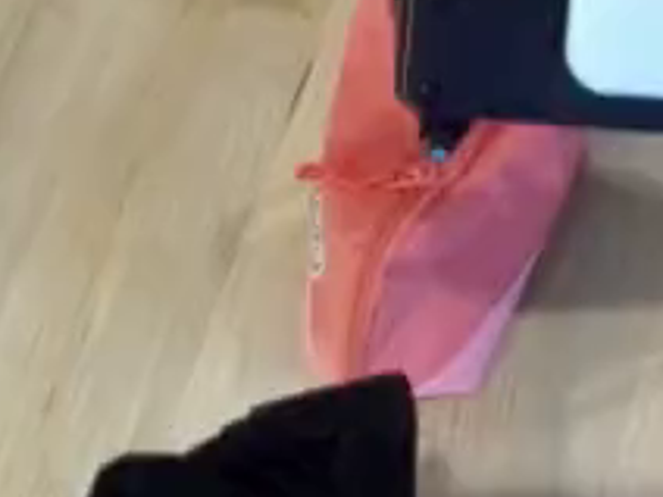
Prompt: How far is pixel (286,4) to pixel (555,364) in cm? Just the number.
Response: 20.9

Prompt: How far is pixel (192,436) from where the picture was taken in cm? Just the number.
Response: 48.6

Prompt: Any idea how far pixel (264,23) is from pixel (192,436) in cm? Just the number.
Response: 19.3

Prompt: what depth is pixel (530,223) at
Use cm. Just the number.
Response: 44.0

